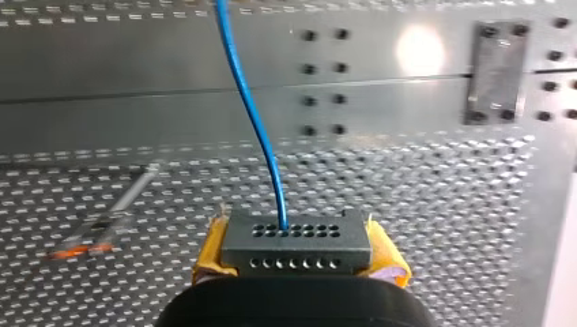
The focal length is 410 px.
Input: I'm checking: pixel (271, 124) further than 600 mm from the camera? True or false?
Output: False
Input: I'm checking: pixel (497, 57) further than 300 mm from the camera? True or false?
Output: True
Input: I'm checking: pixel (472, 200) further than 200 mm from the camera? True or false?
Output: True
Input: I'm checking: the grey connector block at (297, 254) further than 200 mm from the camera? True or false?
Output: False
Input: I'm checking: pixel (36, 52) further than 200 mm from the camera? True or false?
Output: True
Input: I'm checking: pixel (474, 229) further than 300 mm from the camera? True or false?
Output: True
